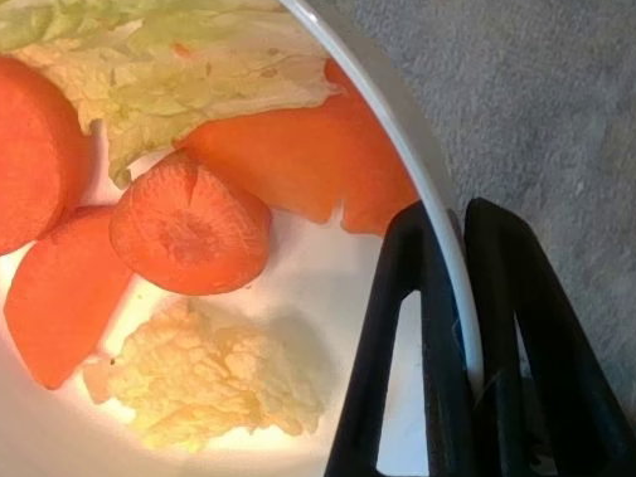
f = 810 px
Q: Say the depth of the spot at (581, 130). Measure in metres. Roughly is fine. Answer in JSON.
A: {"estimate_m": 0.67}
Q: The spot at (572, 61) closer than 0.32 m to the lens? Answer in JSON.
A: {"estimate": false}
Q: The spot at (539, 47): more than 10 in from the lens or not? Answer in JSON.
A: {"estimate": true}
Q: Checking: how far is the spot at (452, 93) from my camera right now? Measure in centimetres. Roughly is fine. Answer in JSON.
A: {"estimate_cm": 70}
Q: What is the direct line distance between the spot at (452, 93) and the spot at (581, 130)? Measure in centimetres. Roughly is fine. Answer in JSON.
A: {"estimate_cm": 11}
